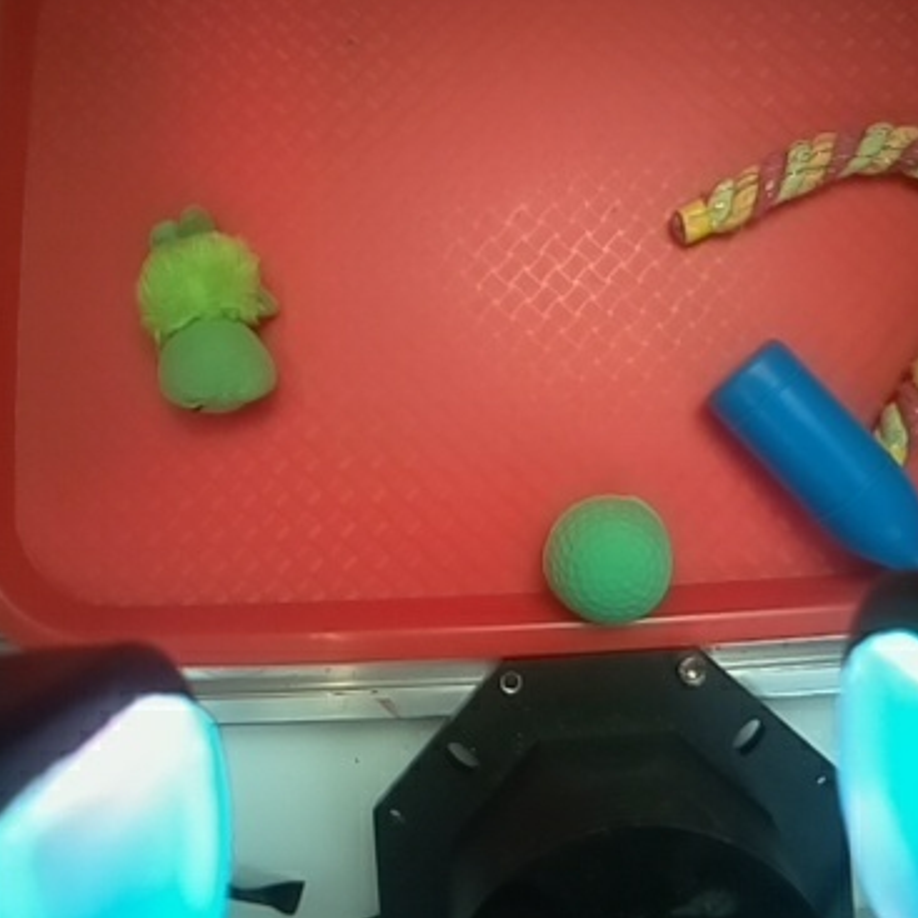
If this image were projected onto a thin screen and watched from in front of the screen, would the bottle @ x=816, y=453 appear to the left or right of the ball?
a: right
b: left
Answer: a: right
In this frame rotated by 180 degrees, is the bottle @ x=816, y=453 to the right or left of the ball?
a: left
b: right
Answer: a: left
